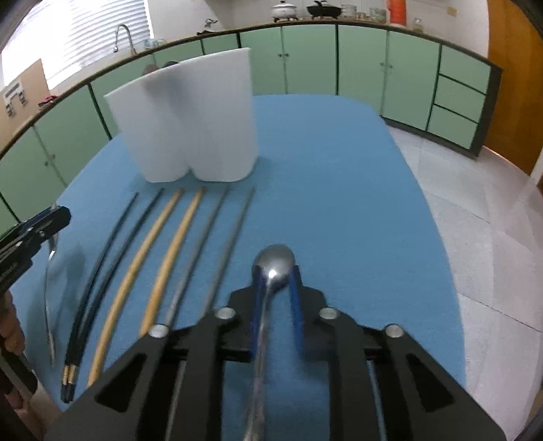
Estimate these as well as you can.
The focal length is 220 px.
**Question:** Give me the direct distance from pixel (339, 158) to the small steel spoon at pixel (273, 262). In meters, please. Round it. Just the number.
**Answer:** 0.15

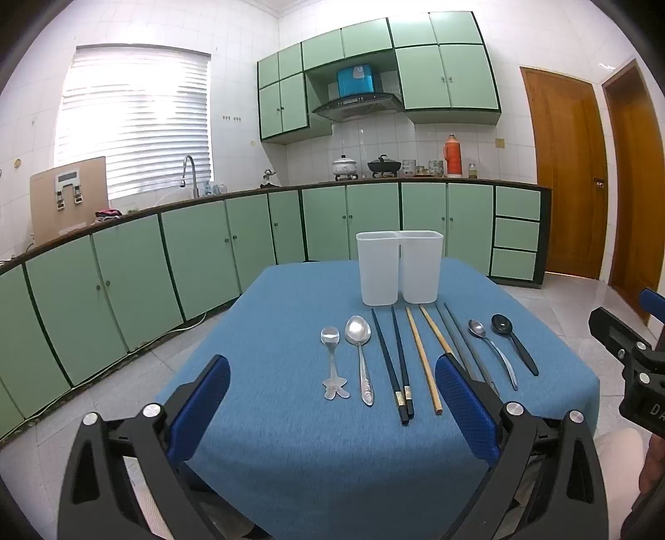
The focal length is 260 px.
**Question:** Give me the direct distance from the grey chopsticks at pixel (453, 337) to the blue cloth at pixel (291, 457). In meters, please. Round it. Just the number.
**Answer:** 0.26

